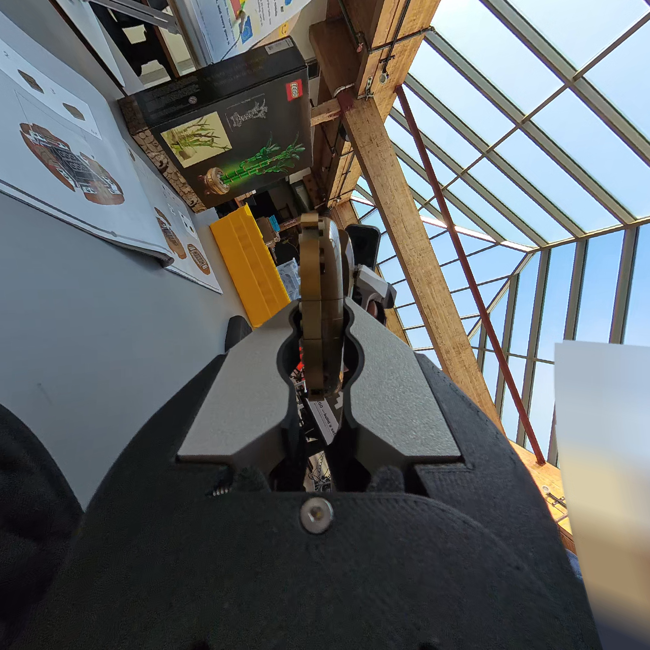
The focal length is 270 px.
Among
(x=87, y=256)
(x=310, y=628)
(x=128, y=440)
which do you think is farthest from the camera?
(x=87, y=256)

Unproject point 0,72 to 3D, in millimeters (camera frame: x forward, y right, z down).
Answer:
(173, -206, -160)

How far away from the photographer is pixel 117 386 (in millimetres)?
160

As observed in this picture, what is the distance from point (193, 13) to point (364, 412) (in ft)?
1.782

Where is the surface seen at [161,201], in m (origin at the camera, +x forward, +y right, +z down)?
(0.370, -0.222, -0.167)

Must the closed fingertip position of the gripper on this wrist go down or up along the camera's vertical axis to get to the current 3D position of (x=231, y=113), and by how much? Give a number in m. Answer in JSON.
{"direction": "up", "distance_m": 0.294}

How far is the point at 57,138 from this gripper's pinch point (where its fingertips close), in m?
0.234

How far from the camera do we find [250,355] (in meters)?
0.094

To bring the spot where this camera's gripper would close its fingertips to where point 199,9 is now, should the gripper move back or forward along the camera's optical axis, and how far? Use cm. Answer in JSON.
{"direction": "forward", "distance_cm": 21.4}

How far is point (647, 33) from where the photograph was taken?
2.698 metres

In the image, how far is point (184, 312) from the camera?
0.296 metres

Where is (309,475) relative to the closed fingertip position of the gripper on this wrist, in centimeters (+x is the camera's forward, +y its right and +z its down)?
(47.1, -3.5, 36.0)

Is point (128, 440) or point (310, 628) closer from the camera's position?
point (310, 628)

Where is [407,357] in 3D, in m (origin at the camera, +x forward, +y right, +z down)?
(0.093, 0.028, 0.011)

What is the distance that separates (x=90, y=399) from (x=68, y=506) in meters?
0.062

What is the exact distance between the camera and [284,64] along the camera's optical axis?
1.256 feet

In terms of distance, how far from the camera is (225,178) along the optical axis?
49.8 centimetres

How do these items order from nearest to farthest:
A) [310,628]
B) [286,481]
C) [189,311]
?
[310,628]
[286,481]
[189,311]

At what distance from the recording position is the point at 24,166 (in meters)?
0.159

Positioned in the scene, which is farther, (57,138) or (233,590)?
(57,138)

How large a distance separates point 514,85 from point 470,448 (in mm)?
5652

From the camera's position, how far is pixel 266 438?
68mm

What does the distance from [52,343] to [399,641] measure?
0.565 ft

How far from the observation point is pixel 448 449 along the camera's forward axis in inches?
2.56

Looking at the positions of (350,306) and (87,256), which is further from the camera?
(87,256)

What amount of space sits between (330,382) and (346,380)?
0.060 meters

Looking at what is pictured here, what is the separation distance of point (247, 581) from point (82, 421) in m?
0.134
